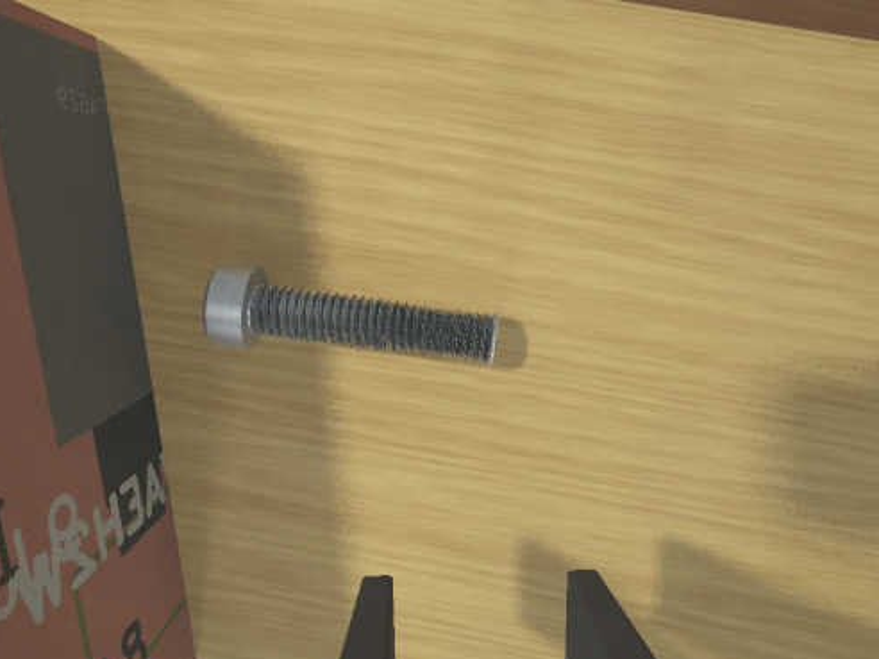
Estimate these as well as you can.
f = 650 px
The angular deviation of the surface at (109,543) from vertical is 0 deg.
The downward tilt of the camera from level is 79 deg.
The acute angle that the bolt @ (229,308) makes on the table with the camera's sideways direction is 7 deg.
